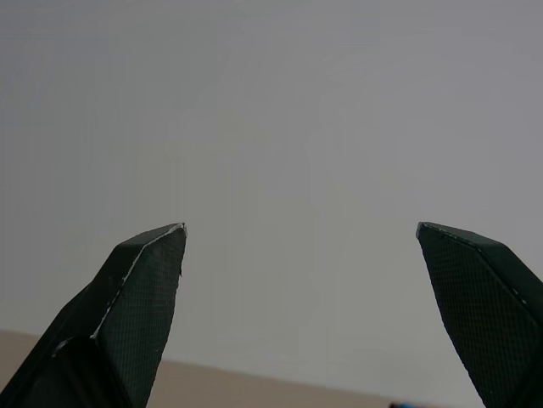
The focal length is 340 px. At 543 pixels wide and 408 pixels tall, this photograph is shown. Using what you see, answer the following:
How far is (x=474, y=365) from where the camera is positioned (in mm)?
74

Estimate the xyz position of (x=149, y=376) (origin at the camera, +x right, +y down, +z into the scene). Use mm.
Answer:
(-27, 38, 73)

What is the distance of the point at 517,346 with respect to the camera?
6.2cm

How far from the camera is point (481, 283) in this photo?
0.072 metres

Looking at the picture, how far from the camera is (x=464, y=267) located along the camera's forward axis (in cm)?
7.8

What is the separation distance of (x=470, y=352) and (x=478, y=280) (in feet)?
0.058

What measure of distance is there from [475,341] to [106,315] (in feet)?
0.252

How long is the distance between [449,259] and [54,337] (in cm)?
8.8

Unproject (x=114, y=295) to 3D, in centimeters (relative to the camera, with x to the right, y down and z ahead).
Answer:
(-2.9, 1.7, 6.2)

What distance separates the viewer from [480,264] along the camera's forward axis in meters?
0.072

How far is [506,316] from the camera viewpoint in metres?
0.064

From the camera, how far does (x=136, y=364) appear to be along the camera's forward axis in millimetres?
67

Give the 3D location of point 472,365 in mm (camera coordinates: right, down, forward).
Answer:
(46, 36, 75)

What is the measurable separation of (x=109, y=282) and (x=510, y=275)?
7.9 centimetres

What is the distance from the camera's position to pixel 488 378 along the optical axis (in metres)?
0.070

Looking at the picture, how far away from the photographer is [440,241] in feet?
0.292

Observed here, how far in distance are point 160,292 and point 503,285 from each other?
0.075m

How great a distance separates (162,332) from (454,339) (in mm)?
72
